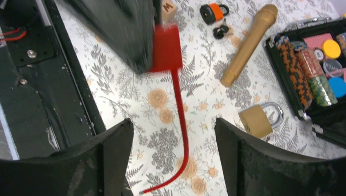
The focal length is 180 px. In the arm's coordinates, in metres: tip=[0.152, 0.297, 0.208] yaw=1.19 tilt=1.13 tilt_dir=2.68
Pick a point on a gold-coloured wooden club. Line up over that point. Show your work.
Gold-coloured wooden club: pixel (249, 45)
Going straight down, the gripper lands at: (158, 134)
Offset right in the image: about 0.196 m
Offset up in the image: about 0.195 m
Image right, in the arm's axes = (cos(yaw), sin(yaw)) = (cos(1.19), sin(1.19)) = (0.372, 0.928)
Image up, in the arm's axes = (-sin(yaw), cos(yaw)) = (-0.928, 0.372)
Move = offset right * image right + offset up * image up = 0.196 * (0.372, 0.928) + 0.195 * (-0.928, 0.372) = (-0.108, 0.254) m
Goal = tip + move = (0.152, 0.297) + (-0.108, 0.254) = (0.044, 0.551) m
Distance to move = sqrt((-0.108)^2 + 0.254^2) = 0.276 m
Lined up before moving (within 0.02 m)? 0.276 >= 0.02, so no
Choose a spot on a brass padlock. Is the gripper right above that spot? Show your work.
Brass padlock: pixel (256, 120)
Going straight down, the gripper lands at: (158, 134)
Offset right in the image: about 0.206 m
Offset up in the image: about 0.030 m
Image right, in the arm's axes = (cos(yaw), sin(yaw)) = (cos(1.19), sin(1.19)) = (0.372, 0.928)
Image up, in the arm's axes = (-sin(yaw), cos(yaw)) = (-0.928, 0.372)
Move = offset right * image right + offset up * image up = 0.206 * (0.372, 0.928) + 0.030 * (-0.928, 0.372) = (0.049, 0.202) m
Goal = tip + move = (0.152, 0.297) + (0.049, 0.202) = (0.201, 0.499) m
Distance to move = sqrt(0.049^2 + 0.202^2) = 0.208 m
Lined up (within 0.02 m)? 0.208 >= 0.02, so no
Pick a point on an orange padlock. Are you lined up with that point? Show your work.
Orange padlock: pixel (211, 12)
Going straight down, the gripper lands at: (158, 134)
Offset right in the image: about 0.113 m
Offset up in the image: about 0.275 m
Image right, in the arm's axes = (cos(yaw), sin(yaw)) = (cos(1.19), sin(1.19)) = (0.372, 0.928)
Image up, in the arm's axes = (-sin(yaw), cos(yaw)) = (-0.928, 0.372)
Move = offset right * image right + offset up * image up = 0.113 * (0.372, 0.928) + 0.275 * (-0.928, 0.372) = (-0.213, 0.207) m
Goal = tip + move = (0.152, 0.297) + (-0.213, 0.207) = (-0.061, 0.504) m
Distance to move = sqrt((-0.213)^2 + 0.207^2) = 0.297 m
Lined up (within 0.02 m)? 0.297 >= 0.02, so no
